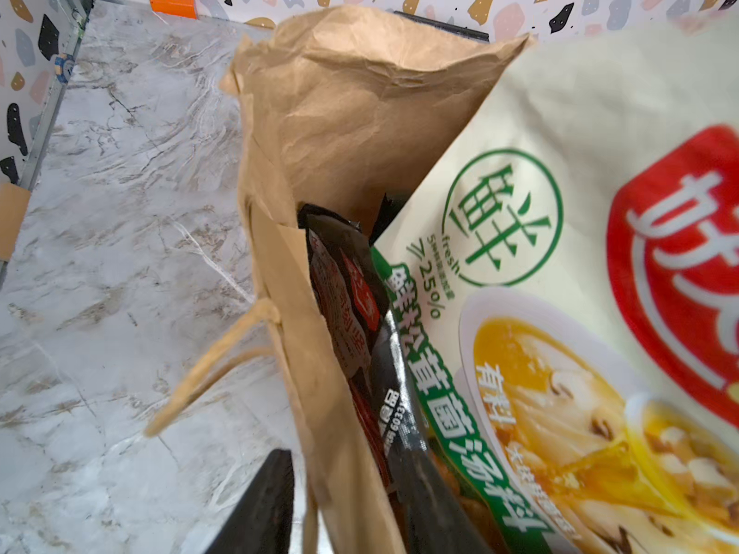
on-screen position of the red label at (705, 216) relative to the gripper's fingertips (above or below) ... Above.
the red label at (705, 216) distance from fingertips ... 102 mm.
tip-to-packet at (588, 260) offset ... Right 63 mm / up 57 mm / forward 15 mm.
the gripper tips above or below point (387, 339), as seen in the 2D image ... Below.
